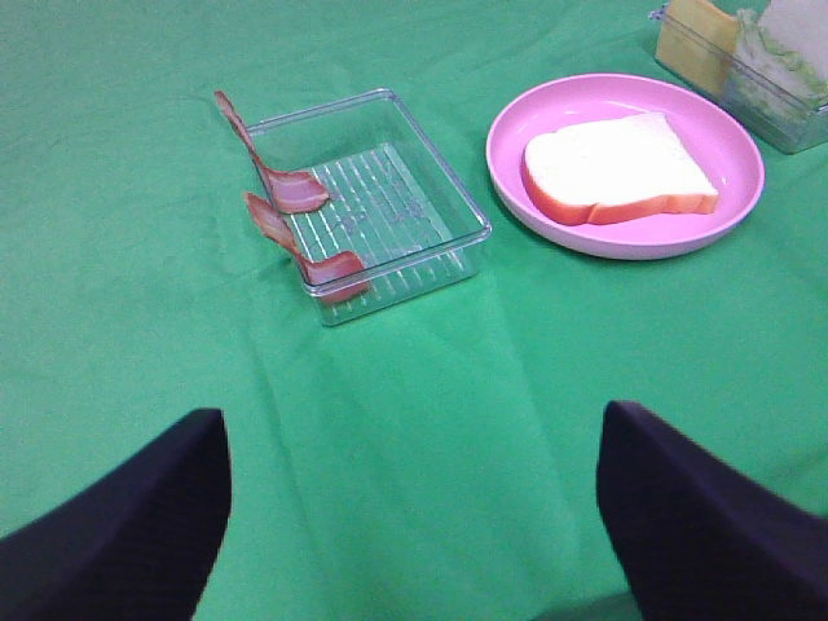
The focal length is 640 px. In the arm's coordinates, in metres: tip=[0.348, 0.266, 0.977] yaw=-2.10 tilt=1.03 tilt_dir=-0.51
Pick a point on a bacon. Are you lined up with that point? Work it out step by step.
Bacon: pixel (278, 174)
Where the gripper would land if lowered vertically: below the picture
Offset right in the picture ≈ -0.114 m
Offset up in the picture ≈ 0.356 m
Picture right, in the arm's axes = (cos(yaw), sin(yaw)) = (cos(-2.10), sin(-2.10)) = (-0.505, -0.863)
Picture up, in the arm's axes = (-sin(yaw), cos(yaw)) = (0.863, -0.505)
Move = offset right × picture right + offset up × picture up = -0.114 × (-0.505, -0.863) + 0.356 × (0.863, -0.505) = (0.365, -0.081) m
New position = tip + move = (0.348, 0.266) + (0.365, -0.081) = (0.713, 0.185) m
Length of the move = √(0.365² + (-0.081)²) = 0.374 m
Lined up (within 0.02 m)? 0.374 ≥ 0.02, so no
